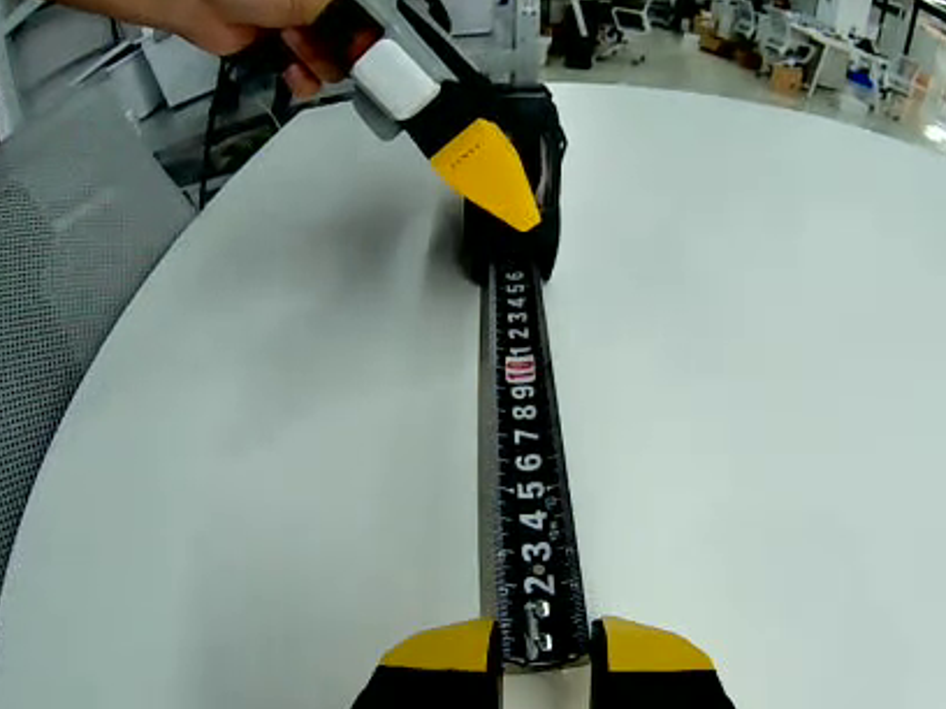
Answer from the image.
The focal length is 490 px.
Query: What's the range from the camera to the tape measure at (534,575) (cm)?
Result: About 11.6cm
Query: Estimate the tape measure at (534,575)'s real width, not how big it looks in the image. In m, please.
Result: About 0.025m
